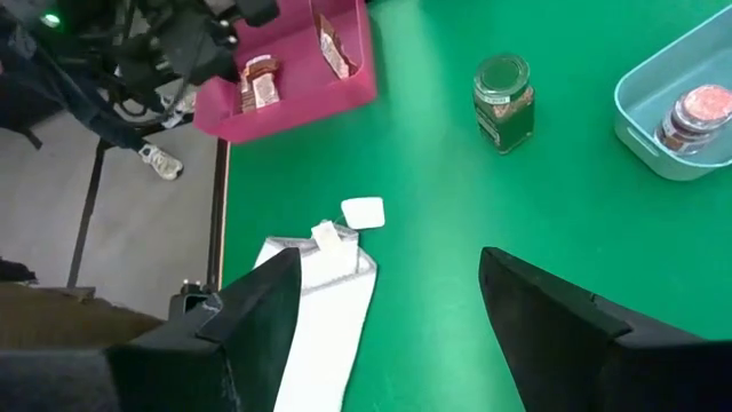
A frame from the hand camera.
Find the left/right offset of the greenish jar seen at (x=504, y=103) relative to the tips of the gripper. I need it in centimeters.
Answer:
10.9 cm to the right
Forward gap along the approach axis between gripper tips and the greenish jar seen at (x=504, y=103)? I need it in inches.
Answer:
9.1 in
